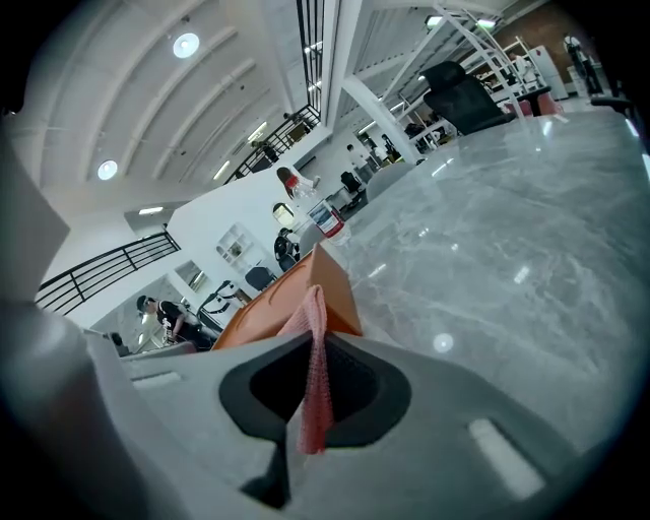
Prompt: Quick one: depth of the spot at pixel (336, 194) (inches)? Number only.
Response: 188

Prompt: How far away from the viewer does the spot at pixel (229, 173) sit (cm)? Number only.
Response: 436

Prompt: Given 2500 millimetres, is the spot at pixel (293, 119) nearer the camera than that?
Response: No

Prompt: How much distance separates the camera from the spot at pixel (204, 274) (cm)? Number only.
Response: 366

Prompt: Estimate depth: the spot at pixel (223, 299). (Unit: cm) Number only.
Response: 331

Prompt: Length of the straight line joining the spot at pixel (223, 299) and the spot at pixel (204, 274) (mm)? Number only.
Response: 1071

